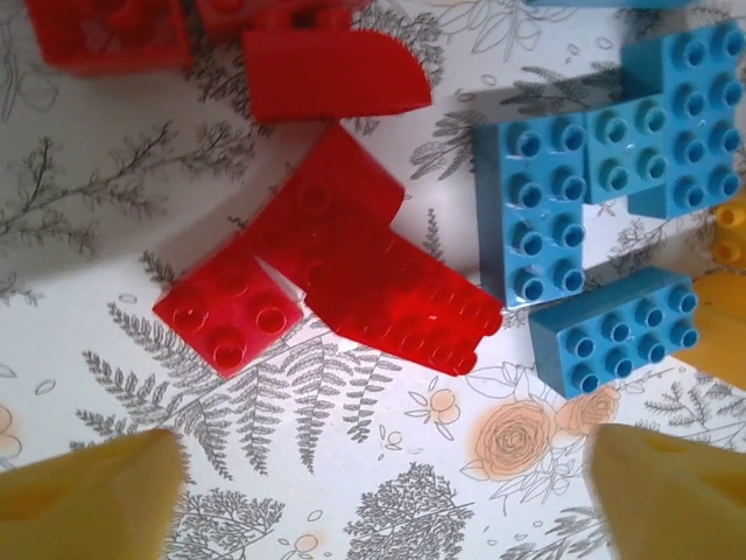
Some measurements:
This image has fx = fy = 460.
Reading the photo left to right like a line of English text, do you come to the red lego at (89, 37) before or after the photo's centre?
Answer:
Before.
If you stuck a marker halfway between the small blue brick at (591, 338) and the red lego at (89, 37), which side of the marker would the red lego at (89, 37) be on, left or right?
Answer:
Left.
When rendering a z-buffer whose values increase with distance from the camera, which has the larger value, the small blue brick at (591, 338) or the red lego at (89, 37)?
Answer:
The small blue brick.
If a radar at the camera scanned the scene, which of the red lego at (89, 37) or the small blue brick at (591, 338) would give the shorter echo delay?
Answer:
The red lego.
